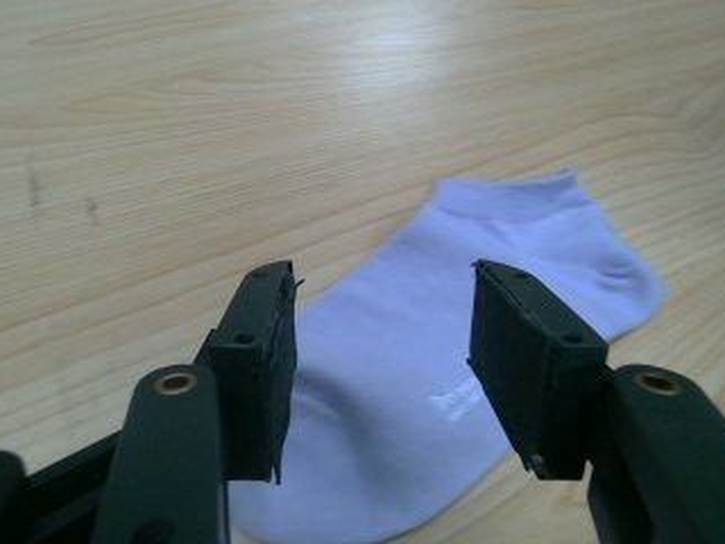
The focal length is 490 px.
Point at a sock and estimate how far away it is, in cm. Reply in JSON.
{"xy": [395, 438], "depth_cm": 15.0}
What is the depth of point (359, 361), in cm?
16.8
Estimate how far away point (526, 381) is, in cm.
7.9
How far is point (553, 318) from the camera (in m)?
0.079
